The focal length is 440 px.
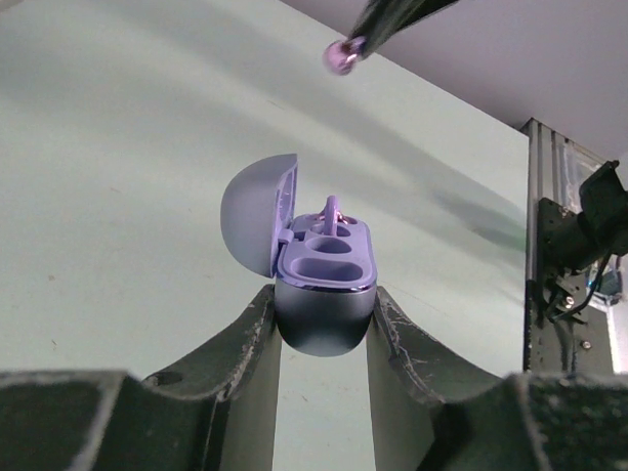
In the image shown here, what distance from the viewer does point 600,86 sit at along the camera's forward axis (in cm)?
71.2

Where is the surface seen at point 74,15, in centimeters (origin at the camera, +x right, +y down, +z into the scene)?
(-29.6, -27.1, 55.6)

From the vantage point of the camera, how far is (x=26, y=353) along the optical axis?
33.4cm

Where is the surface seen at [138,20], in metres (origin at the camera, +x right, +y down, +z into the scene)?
(-0.230, -0.283, 0.590)

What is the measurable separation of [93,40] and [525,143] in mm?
662

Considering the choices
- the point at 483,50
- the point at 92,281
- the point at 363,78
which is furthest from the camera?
the point at 483,50

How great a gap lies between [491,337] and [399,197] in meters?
0.20

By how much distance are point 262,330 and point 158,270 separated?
324 mm

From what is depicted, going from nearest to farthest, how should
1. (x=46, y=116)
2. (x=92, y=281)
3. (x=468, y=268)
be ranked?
(x=92, y=281) → (x=46, y=116) → (x=468, y=268)

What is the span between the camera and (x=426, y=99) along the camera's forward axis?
71.2 centimetres

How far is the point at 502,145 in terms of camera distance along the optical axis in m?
0.71

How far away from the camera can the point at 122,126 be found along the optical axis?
19.01 inches

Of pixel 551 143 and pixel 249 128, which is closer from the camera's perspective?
pixel 249 128

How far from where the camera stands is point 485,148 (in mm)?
687

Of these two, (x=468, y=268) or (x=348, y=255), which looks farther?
(x=468, y=268)

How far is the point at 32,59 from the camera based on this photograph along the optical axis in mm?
495

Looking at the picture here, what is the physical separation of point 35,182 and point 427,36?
0.63 metres

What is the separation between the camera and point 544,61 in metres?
0.71

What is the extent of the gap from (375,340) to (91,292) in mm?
330

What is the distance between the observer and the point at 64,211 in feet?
1.33

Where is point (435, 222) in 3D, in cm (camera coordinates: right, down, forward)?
(15.6, -1.6, 55.7)

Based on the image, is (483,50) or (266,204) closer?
(266,204)

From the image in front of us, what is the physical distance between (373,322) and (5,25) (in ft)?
1.95
